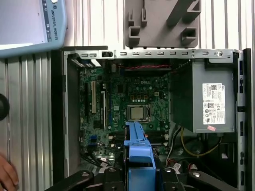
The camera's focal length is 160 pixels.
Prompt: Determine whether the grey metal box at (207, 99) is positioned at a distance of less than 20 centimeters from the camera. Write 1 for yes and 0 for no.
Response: 0

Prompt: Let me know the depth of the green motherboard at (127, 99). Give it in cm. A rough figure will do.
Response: Roughly 43 centimeters.

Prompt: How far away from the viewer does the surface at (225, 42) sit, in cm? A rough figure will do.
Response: 45 centimeters from the camera.

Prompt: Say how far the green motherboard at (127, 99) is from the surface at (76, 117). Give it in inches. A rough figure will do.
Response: 6 inches

